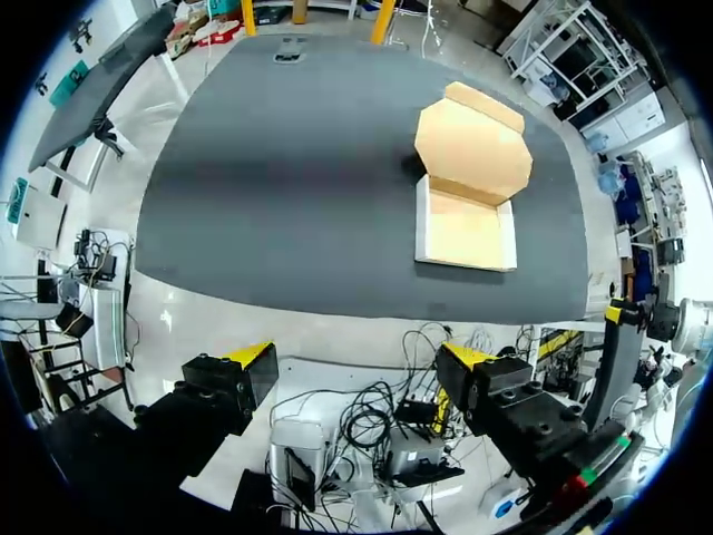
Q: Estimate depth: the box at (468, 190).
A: 38.5 centimeters.
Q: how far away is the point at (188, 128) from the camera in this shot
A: 32.9 centimeters.
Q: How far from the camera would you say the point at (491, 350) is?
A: 119.4 centimeters.
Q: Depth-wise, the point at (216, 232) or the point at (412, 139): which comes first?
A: The point at (216, 232).
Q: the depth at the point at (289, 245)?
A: 34.3 centimeters.
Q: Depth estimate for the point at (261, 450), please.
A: 88.0 centimeters.
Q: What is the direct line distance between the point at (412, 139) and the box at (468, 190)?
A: 14.5 centimeters.
